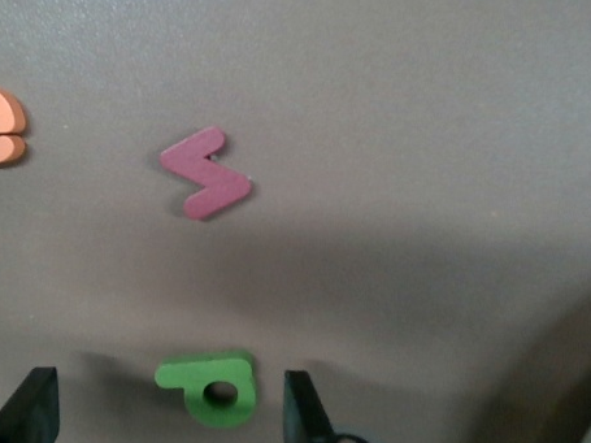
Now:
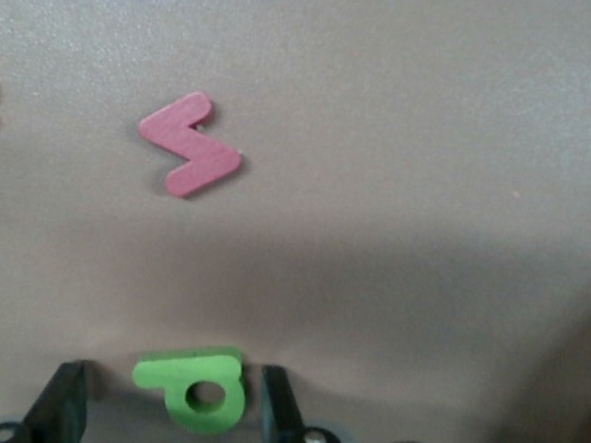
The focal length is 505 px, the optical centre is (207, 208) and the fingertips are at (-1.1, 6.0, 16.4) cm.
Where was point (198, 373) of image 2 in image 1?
[213, 374]
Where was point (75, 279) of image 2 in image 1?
[102, 292]
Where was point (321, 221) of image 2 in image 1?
[323, 237]
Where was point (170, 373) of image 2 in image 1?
[189, 375]
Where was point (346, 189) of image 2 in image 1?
[345, 208]
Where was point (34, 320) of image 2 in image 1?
[64, 328]
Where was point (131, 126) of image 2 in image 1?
[152, 156]
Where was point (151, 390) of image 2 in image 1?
[172, 389]
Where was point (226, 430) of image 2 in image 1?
[240, 423]
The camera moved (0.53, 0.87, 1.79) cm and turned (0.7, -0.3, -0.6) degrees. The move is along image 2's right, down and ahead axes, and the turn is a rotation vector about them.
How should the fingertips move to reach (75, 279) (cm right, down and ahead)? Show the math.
In image 1: (102, 292)
Lens distortion: small
With the camera's turn undone = (102, 292) rotated by (-0.7, 0.3, 0.6) degrees = (104, 297)
Disparity in x = 104 - 75 = 29 px
Pixels from centre = 104 - 207 = -103 px
Depth = (focal length * move right - pixels from centre * move ahead) / disparity = (505 * 0.53 - (-103) * 1.79) / 29 = (267.65 - (-184.37)) / 29 = 452.02 / 29 = 15.6 cm
Right of the camera = (x - centre x) * depth / focal length = (75 - 207) * 15.6 / 505 = -4.1 cm
Down from the camera = (y - centre y) * depth / focal length = (279 - 208) * 15.6 / 505 = 2.2 cm
Offset = (right, down, depth) - fingertips = (-4.1, 2.2, 15.6) - (-1.1, 6.0, 16.4) = (-3.0, -3.8, -0.8) cm
Between the fingers? no
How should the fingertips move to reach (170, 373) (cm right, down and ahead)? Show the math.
In image 1: (189, 375)
Lens distortion: small
With the camera's turn undone = (189, 375) rotated by (-0.7, 0.3, 0.6) degrees = (190, 382)
Disparity in x = 190 - 170 = 20 px
Pixels from centre = 190 - 207 = -17 px
Depth = (focal length * move right - pixels from centre * move ahead) / disparity = (505 * 0.53 - (-17) * 1.79) / 20 = (267.65 - (-30.43)) / 20 = 298.08 / 20 = 14.9 cm
Right of the camera = (x - centre x) * depth / focal length = (170 - 207) * 14.9 / 505 = -1.1 cm
Down from the camera = (y - centre y) * depth / focal length = (373 - 208) * 14.9 / 505 = 4.9 cm
Offset = (right, down, depth) - fingertips = (-1.1, 4.9, 14.9) - (-1.1, 6.0, 16.4) = (0.0, -1.1, -1.5) cm
Between the fingers? maybe
